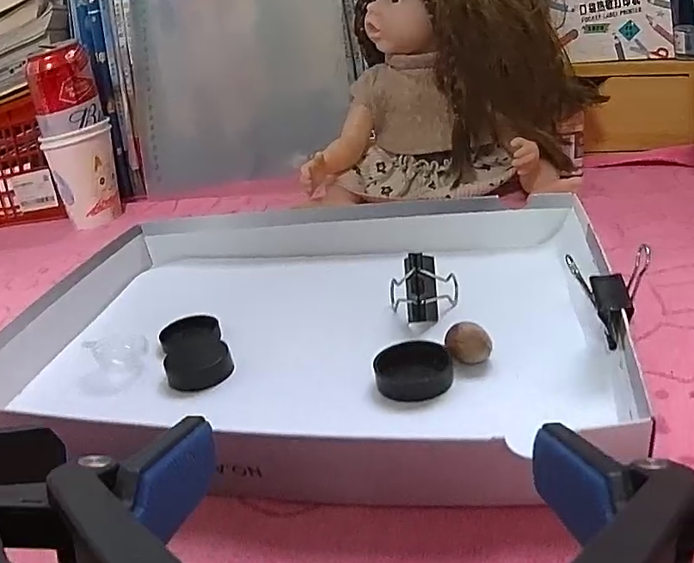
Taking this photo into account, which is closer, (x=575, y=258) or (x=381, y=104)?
(x=575, y=258)

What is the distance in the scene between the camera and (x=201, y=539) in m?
0.210

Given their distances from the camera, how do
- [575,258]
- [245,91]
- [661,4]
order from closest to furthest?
1. [575,258]
2. [661,4]
3. [245,91]

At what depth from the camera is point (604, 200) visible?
1.497 feet

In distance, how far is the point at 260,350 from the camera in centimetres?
32.6

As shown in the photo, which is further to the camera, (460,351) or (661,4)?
(661,4)

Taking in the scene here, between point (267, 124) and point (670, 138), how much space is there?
0.384m

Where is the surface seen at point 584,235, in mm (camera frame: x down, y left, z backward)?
(-26, -131, -338)

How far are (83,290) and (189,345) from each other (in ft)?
0.375

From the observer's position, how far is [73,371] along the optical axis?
0.330 metres

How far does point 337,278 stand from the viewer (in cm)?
39.1

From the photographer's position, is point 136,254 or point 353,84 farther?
point 353,84

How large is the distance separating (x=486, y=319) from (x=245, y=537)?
16.9 cm

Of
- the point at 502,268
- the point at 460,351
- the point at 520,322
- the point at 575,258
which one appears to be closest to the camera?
the point at 460,351

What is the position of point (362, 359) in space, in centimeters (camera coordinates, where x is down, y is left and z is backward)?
(3.7, -0.7, -30.5)

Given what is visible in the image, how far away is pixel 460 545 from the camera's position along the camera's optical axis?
0.634ft

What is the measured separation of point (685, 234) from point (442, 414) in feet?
0.786

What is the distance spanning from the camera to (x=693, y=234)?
380 millimetres

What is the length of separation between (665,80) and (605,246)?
0.234 m

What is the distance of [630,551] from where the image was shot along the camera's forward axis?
0.066 metres

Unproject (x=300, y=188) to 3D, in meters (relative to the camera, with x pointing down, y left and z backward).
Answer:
(-0.086, 0.043, -0.593)

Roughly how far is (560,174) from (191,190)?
1.166 ft

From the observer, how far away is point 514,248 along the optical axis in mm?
390
